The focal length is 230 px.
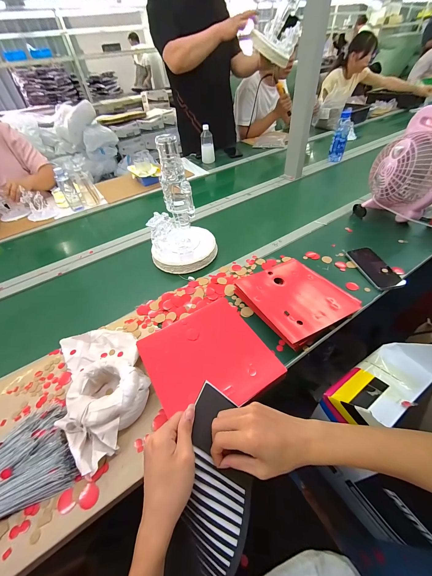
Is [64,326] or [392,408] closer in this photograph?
[392,408]

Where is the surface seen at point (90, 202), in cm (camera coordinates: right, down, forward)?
(-58.7, -40.0, 105.4)

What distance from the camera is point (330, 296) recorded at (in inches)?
22.34

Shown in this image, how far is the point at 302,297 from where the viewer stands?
1.863 feet

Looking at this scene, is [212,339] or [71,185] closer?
[212,339]

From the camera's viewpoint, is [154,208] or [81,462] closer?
[81,462]

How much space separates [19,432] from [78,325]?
416mm

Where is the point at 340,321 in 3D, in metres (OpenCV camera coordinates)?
(0.282, 0.076, 0.515)

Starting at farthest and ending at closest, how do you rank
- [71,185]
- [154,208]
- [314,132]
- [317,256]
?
[314,132]
[154,208]
[71,185]
[317,256]

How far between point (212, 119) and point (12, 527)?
1818 millimetres

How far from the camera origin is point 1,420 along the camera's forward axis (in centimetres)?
43.7

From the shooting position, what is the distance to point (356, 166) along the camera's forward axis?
1157 mm

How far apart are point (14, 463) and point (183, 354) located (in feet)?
0.99

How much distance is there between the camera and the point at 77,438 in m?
0.38

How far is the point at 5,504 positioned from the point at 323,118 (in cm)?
233.8

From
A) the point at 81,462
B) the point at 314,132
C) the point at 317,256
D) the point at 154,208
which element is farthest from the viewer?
the point at 314,132

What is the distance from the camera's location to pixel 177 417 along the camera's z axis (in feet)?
1.02

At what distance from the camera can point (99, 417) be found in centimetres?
37.4

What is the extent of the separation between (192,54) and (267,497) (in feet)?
5.32

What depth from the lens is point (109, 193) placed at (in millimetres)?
1344

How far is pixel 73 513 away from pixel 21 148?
1.47 meters

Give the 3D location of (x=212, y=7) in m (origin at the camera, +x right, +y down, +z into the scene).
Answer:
(-0.017, -1.494, 1.202)

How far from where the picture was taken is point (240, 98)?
1.56 m
